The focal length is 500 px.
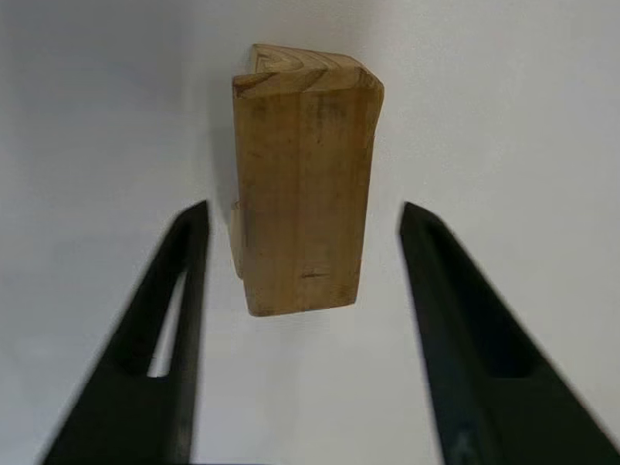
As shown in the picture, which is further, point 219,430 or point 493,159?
point 219,430

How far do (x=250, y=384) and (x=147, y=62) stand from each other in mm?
133

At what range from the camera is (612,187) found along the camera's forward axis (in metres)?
0.206

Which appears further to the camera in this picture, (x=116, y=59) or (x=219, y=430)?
(x=219, y=430)

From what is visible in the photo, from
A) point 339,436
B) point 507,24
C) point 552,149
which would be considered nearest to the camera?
point 507,24

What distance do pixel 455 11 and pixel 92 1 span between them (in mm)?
106

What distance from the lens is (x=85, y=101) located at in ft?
0.479

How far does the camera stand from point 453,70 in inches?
6.46

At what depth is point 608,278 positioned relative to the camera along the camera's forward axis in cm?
23.2

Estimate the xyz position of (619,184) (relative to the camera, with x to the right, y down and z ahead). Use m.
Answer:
(0.119, -0.018, 0.207)

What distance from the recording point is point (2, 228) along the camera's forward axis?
0.155 m

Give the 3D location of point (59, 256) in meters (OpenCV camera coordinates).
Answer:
(-0.087, 0.008, 0.165)

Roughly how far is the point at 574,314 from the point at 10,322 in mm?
240

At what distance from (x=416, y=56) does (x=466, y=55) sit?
1.7cm

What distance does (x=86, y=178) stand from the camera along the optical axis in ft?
0.513

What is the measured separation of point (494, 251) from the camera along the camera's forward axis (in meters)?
0.207

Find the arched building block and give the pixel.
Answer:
(303,187)

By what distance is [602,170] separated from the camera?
0.201 m
